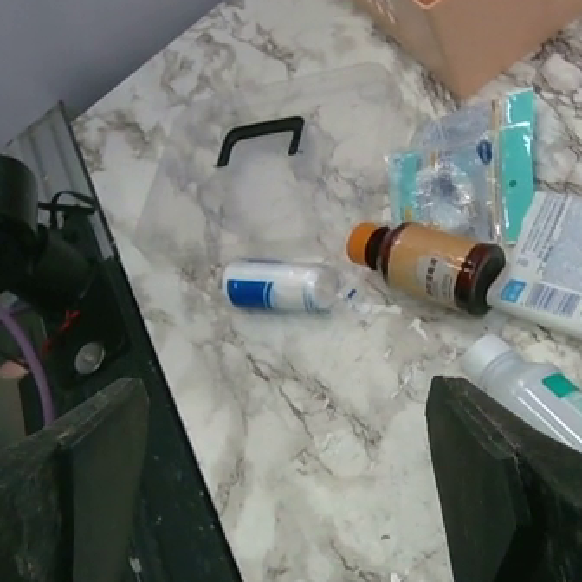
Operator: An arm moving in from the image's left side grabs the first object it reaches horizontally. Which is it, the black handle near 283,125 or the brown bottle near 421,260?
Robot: the black handle
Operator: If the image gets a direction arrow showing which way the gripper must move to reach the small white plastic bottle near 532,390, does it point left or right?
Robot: right
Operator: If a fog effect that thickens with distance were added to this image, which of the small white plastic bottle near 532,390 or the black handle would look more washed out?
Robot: the black handle
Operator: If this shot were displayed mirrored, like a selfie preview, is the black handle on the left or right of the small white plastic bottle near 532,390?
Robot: right
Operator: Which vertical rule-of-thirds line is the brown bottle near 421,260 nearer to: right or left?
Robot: right
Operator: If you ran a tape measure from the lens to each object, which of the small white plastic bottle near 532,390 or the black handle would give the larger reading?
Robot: the black handle
